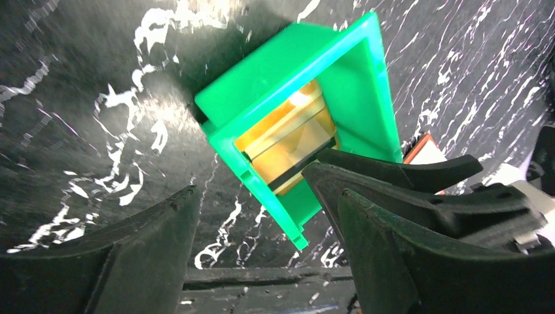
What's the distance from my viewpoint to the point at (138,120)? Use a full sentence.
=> The range from the camera to the point at (138,120) is 0.20 m.
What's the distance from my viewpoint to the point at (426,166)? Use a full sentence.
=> The range from the camera to the point at (426,166) is 0.22 m.
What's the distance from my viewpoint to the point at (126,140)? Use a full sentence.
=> The range from the camera to the point at (126,140) is 0.21 m.
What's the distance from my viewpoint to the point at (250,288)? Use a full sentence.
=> The range from the camera to the point at (250,288) is 0.38 m.
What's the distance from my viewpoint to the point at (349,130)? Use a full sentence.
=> The range from the camera to the point at (349,130) is 0.27 m.
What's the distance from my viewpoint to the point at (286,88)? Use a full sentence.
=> The range from the camera to the point at (286,88) is 0.16 m.
